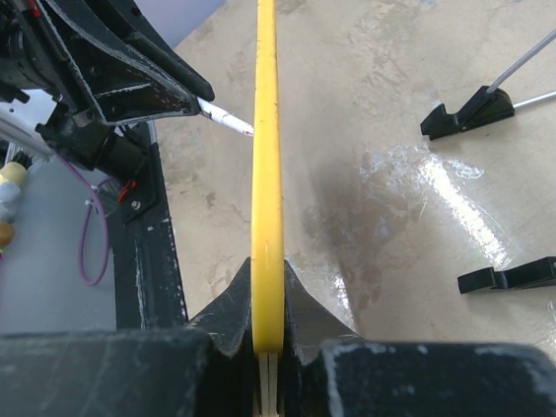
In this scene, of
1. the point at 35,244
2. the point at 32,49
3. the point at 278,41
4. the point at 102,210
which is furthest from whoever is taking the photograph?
the point at 35,244

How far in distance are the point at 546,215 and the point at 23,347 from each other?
1.128 ft

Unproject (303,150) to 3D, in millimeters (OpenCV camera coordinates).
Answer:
(29, -68, 456)

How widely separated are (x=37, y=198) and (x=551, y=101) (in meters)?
0.87

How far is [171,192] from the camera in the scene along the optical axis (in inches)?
22.14

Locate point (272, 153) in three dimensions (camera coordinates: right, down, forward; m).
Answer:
(-0.001, -0.012, 0.085)

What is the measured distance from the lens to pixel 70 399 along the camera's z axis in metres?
0.03

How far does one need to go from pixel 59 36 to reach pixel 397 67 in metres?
0.33

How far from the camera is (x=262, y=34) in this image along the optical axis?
0.11 m

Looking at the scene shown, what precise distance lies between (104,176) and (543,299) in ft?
2.14

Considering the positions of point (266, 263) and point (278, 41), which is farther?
point (278, 41)

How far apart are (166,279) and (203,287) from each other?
0.07 meters

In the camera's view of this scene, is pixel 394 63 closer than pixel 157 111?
No

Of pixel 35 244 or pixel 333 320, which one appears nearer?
pixel 333 320

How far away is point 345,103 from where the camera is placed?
17.71 inches

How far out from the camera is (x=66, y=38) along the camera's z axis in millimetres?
253

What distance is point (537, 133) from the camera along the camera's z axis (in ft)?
1.05

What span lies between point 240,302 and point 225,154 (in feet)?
1.46

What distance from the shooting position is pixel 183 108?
0.876ft

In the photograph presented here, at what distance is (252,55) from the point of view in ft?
1.95

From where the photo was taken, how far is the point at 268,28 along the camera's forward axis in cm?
11.5

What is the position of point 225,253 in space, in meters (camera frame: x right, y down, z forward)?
(-0.062, 0.053, 0.454)

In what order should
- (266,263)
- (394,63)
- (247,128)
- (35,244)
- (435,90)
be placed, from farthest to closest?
(35,244), (394,63), (435,90), (247,128), (266,263)
